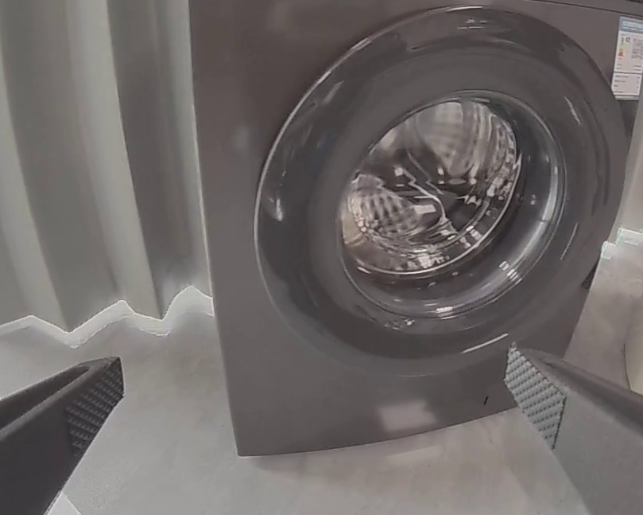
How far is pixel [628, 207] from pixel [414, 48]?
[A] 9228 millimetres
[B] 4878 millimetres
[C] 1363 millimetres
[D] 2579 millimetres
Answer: [C]
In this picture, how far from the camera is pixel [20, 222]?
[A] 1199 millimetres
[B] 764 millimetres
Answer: [B]
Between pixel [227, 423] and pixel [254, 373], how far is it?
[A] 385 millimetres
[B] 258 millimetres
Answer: [B]
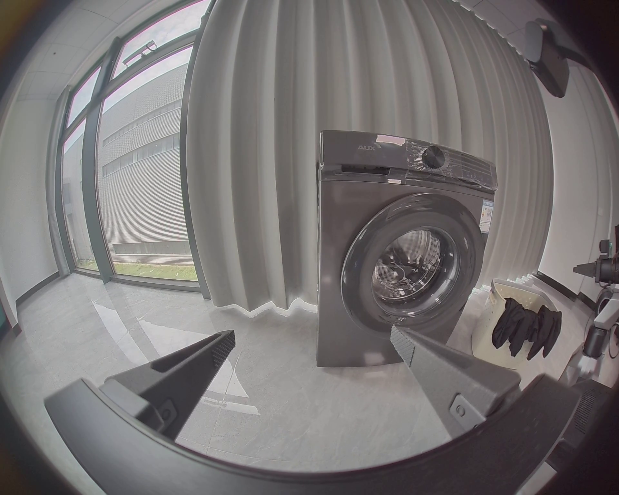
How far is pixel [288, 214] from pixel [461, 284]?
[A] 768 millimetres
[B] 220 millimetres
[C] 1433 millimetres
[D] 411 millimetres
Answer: [A]
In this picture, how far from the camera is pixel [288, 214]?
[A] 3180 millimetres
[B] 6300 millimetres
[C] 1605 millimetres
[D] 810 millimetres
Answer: [D]
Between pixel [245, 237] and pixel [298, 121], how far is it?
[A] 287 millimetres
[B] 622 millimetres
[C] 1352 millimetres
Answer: [B]
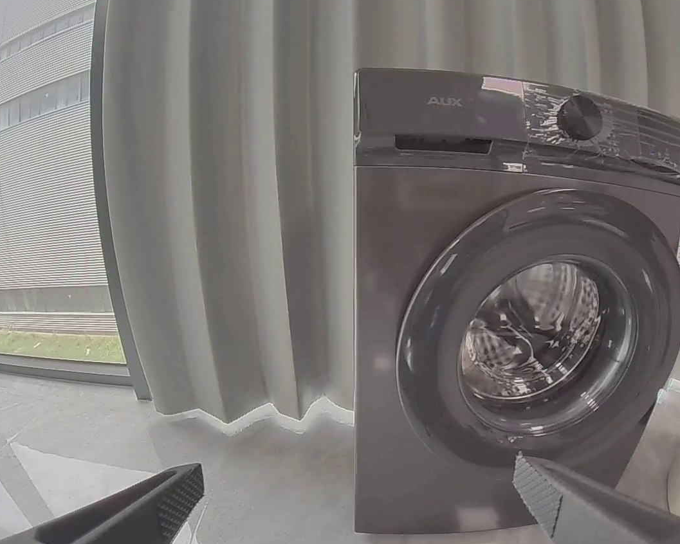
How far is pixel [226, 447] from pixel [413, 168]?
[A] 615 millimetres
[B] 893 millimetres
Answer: [B]
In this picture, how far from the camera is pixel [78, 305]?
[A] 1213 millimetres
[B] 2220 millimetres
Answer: [A]
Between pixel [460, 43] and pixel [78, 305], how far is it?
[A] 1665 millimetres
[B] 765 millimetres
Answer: [A]
